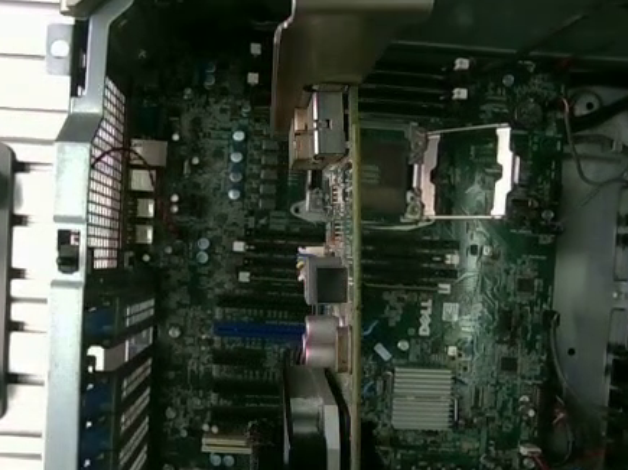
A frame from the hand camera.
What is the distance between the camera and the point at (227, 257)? The depth is 0.402 m.
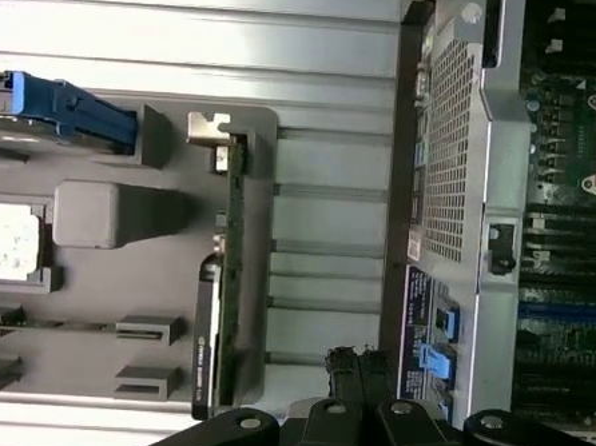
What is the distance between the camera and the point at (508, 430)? The depth is 0.099 m.
